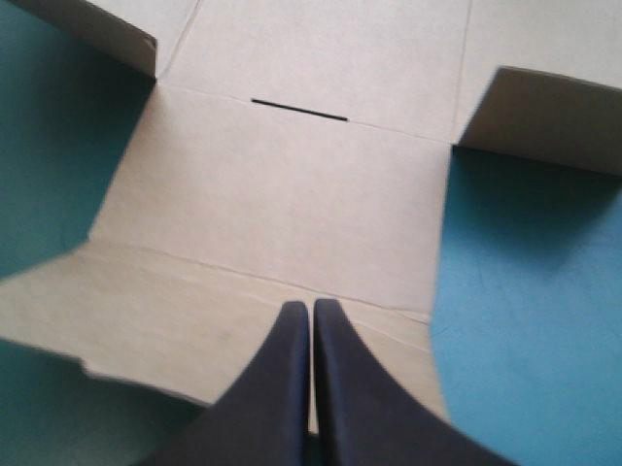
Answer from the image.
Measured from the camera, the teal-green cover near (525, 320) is nine inches away.
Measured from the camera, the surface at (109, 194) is ten inches away.
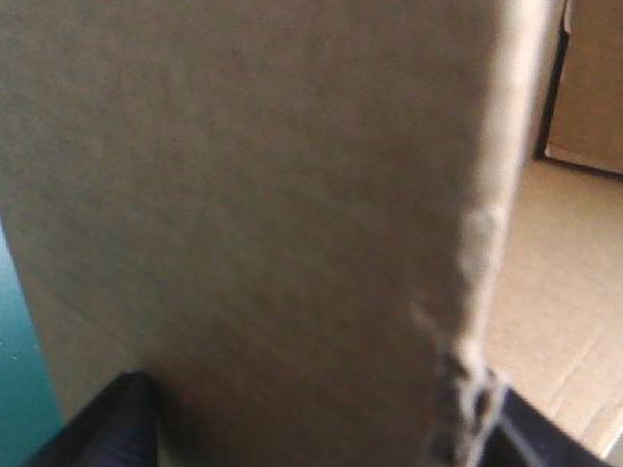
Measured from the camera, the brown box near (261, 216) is three inches away.
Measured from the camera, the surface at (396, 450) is three inches away.
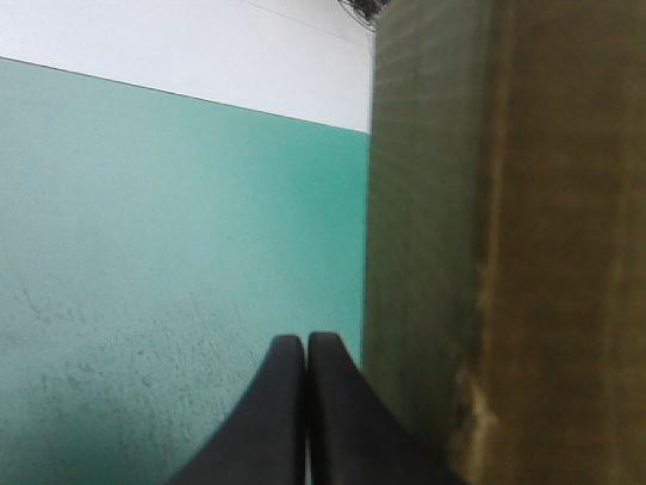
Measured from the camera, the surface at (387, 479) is three inches away.
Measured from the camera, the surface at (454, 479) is three inches away.
